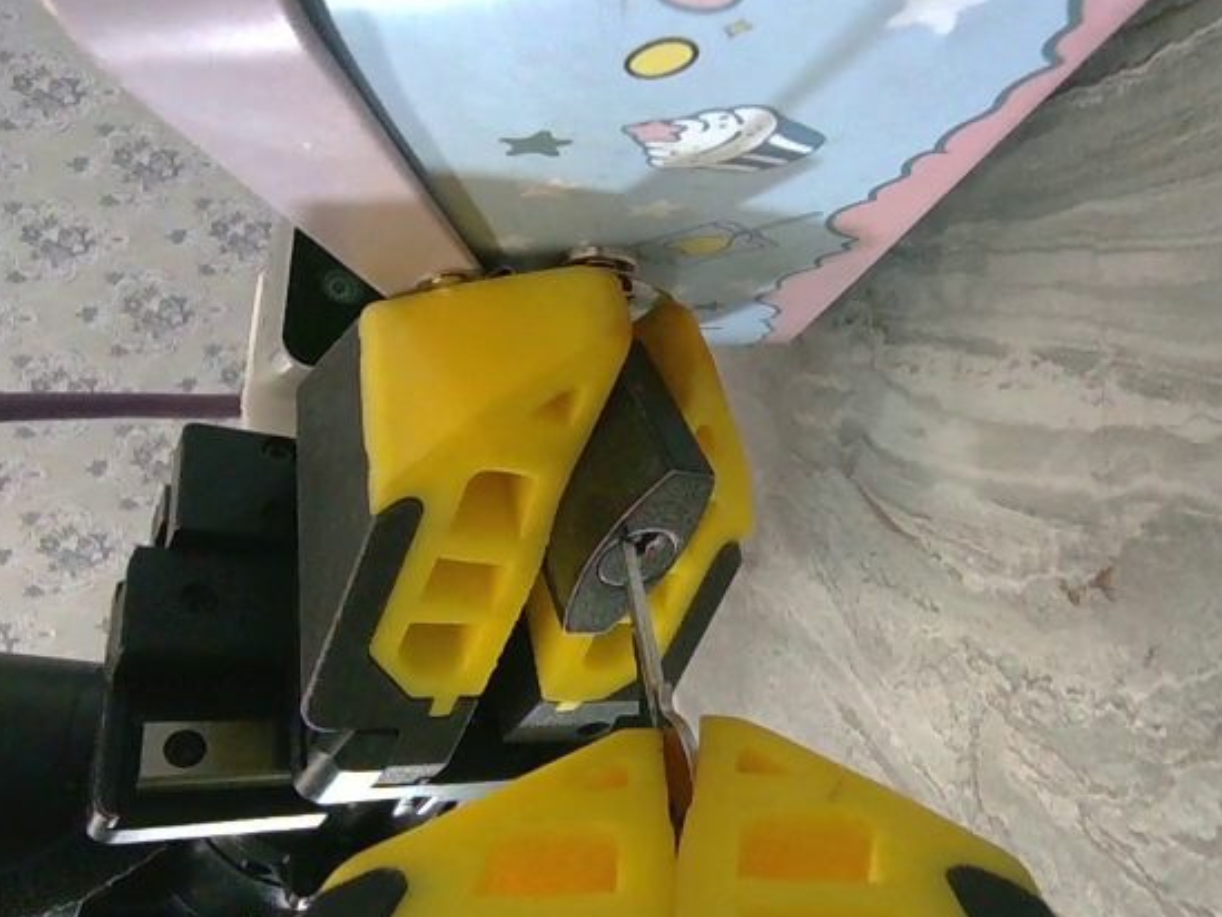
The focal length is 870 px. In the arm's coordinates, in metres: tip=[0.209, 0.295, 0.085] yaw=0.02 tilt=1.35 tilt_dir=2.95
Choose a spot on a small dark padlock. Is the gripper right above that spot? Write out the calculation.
Small dark padlock: at (631, 495)
Going straight down, the gripper lands at: (1210, 688)
Gap right in the image ≈ -0.021 m
Gap up in the image ≈ 0.025 m
Image right, in the arm's axes = (cos(yaw), sin(yaw)) = (cos(0.02), sin(0.02)) = (1.000, 0.020)
Image up, in the arm's axes = (-sin(yaw), cos(yaw)) = (-0.020, 1.000)
Move = gap right × image right + gap up × image up = -0.021 × (1.000, 0.020) + 0.025 × (-0.020, 1.000) = (-0.022, 0.025) m
New position = tip + move = (0.209, 0.295) + (-0.022, 0.025) = (0.187, 0.320) m
Length of the move = √((-0.022)² + 0.025²) = 0.033 m
Lined up (within 0.02 m)? 0.033 ≥ 0.02, so no
